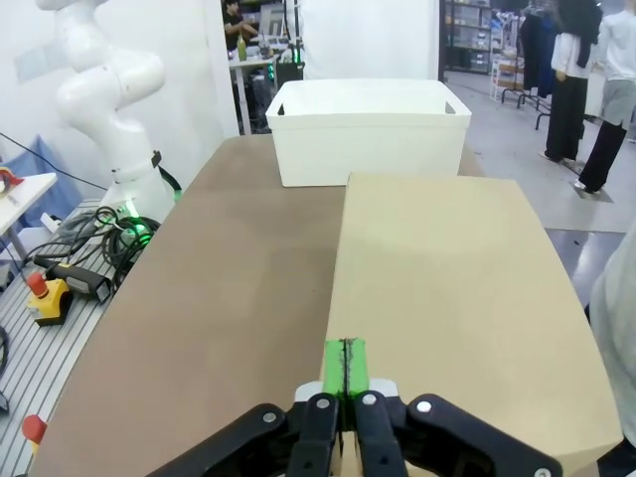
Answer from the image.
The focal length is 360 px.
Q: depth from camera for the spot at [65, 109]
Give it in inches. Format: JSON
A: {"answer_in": 22.2}
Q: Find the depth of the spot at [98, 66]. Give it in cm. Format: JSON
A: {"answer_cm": 58.4}
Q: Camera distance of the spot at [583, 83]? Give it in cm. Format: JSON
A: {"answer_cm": 207.3}
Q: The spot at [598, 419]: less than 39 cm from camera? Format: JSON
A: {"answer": true}
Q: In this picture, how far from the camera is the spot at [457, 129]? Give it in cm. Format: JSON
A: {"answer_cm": 55.5}
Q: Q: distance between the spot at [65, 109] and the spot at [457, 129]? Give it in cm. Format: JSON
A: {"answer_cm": 75.2}
